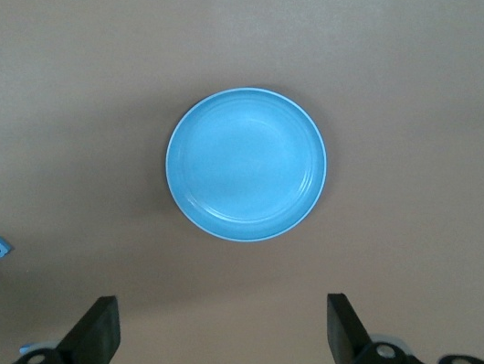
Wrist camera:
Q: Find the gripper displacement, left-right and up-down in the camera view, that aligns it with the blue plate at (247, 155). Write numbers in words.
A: right by thirteen millimetres, up by forty-five millimetres
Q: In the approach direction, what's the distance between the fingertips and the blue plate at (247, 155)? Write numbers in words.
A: two hundred ninety-three millimetres
